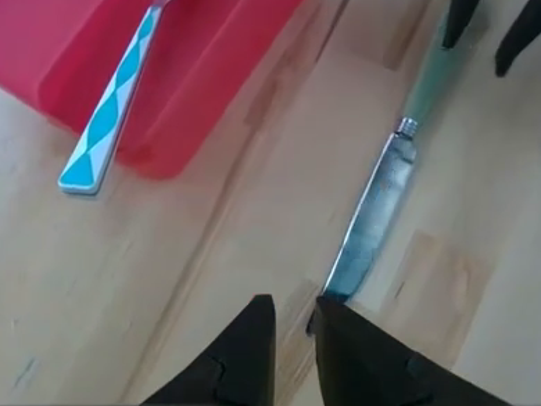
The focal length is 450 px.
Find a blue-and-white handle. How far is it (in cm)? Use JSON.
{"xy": [90, 160], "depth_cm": 17.2}
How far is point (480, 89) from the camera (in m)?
0.246
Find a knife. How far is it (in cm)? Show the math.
Position in the image: (386, 189)
Edge pixels: (384, 148), (415, 163)
Span in pixels = √((415 − 384)² + (163 − 148)²) = 34 px
True span ≈ 1.8 cm
Distance from the camera = focal length × true span / span in pixels = 450 × 1.8 / 34 = 23.8 cm
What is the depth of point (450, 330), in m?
0.223
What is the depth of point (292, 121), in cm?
25.2
